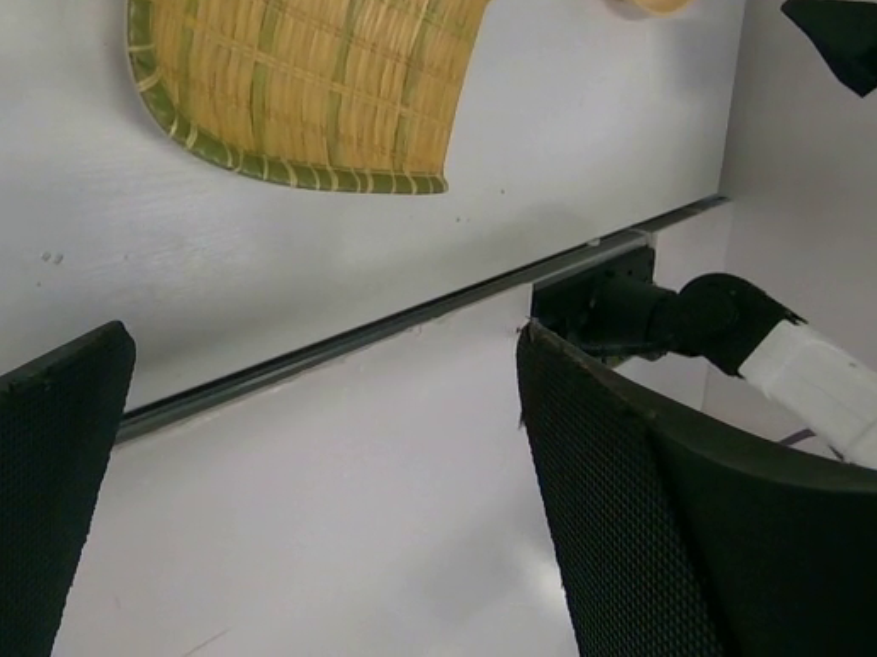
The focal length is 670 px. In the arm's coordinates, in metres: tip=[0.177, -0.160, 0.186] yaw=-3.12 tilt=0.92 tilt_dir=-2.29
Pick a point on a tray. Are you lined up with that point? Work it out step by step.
Tray: at (305, 21)
Spot straight below the gripper: (53, 215)
Offset right in the picture ≈ 0.126 m
Offset up in the picture ≈ 0.083 m
Picture right, in the arm's axes = (cos(yaw), sin(yaw)) = (cos(-3.12), sin(-3.12)) = (-1.000, -0.022)
Picture up, in the arm's axes = (-sin(yaw), cos(yaw)) = (0.022, -1.000)
Move = offset right × picture right + offset up × picture up = 0.126 × (-1.000, -0.022) + 0.083 × (0.022, -1.000) = (-0.124, -0.086) m
Target = tip + move = (0.177, -0.160) + (-0.124, -0.086) = (0.053, -0.246) m
Distance to move = √((-0.124)² + (-0.086)²) = 0.151 m
Lined up (within 0.02 m)? 0.151 ≥ 0.02, so no
